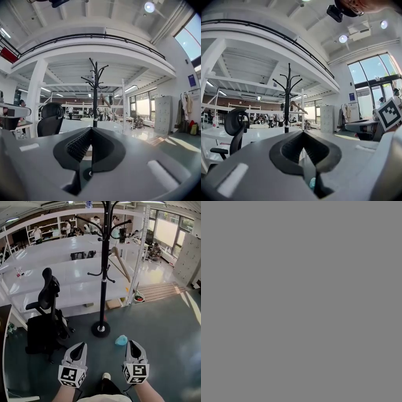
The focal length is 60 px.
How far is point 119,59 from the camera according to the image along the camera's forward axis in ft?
4.320

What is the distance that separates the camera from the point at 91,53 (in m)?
1.123

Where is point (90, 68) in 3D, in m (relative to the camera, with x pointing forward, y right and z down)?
(2.032, -0.357, -1.206)

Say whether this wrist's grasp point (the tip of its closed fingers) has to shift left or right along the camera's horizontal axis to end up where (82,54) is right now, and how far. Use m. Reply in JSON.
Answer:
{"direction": "left", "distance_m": 0.360}

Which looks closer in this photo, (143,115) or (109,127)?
(109,127)

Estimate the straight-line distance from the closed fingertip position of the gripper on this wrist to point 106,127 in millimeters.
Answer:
1158

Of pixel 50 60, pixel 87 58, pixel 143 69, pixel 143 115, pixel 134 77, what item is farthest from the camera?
pixel 143 115

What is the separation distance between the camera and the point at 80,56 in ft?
3.842

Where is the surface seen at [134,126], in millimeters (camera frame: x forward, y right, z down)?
(3644, 2299, 1733)

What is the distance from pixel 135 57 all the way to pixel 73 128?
2.117 m

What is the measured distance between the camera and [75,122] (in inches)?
53.83

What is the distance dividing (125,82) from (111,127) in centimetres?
287.4

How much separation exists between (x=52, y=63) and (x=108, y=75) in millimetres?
2312

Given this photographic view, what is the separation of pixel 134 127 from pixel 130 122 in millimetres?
1012

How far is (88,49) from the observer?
1067mm

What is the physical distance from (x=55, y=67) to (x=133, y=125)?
17.572ft

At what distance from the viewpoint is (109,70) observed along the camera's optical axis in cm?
220.9

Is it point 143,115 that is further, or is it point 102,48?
point 143,115

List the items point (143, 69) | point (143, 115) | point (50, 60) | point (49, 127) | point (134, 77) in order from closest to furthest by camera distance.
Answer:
1. point (49, 127)
2. point (50, 60)
3. point (143, 69)
4. point (134, 77)
5. point (143, 115)

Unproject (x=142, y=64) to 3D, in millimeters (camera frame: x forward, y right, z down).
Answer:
(1409, 1238, -1028)

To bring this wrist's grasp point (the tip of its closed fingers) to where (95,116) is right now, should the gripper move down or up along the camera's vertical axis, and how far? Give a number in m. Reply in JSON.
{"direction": "down", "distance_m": 0.131}

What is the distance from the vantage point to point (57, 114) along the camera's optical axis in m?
0.519

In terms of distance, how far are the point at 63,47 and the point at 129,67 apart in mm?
2241

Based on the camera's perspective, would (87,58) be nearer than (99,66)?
Yes

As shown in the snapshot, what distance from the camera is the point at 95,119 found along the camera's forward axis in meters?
0.655

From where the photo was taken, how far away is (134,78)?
8.125 ft

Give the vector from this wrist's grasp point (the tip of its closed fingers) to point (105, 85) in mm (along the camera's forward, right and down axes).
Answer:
(996, 122, -336)
